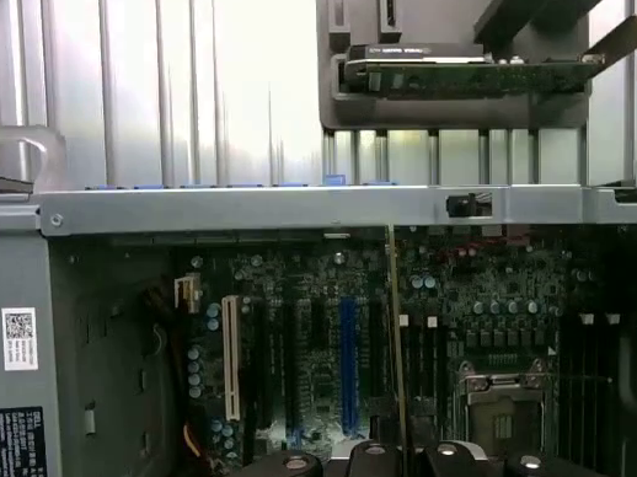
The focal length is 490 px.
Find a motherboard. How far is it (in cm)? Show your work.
Position in the image: (285, 307)
Opposite edges: (185, 357), (561, 331)
Size in the image = √((561 − 185)² + (357 − 331)²) = 377 px
True size ≈ 27.9 cm
Distance = focal length × true size ÷ size in the image = 490 × 27.9 ÷ 377 = 36.3 cm
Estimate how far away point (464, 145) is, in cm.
36.9
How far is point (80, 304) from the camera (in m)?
0.221
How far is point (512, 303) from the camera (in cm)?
36.0
